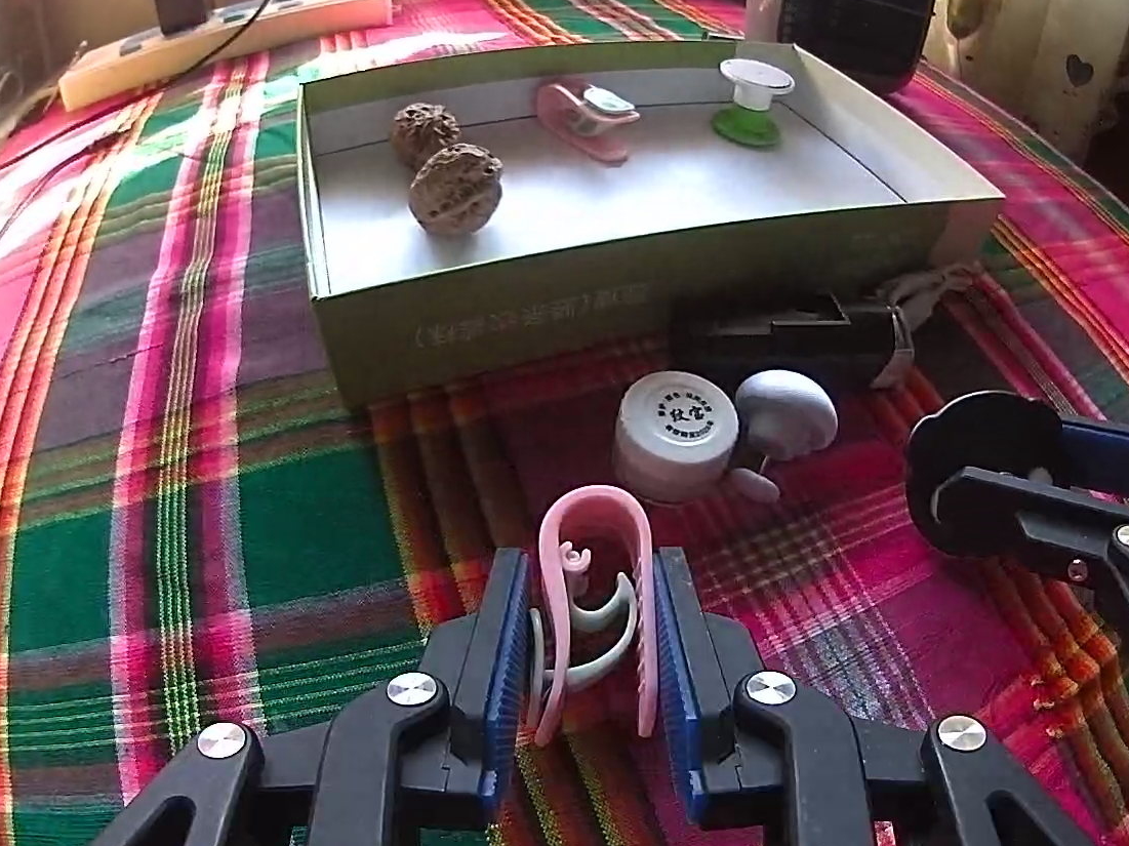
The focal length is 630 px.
**Which way must the green box at x=856, y=216 move to be centred horizontally in the photo, right or left?**
left

**If the robot picked up the white cap at x=680, y=425, which horizontal direction would it need to carry it to reach the green box at x=856, y=216?**
right

**To place the green box at x=856, y=216 at the pink clip at x=583, y=513, which direction across the image would it travel, left or right?**
left

**Down or up in the picture: which way must the green box at x=856, y=216 go to end up at the white cap at x=680, y=425?**
down

**If the robot picked up the green box at x=856, y=216 and carried it over to the pink clip at x=583, y=513, would it move up or down in the image?**
down

**Can you tell me if the white cap at x=680, y=425 is narrow enough for a gripper that opens to 2 inches? (yes/no)**
yes

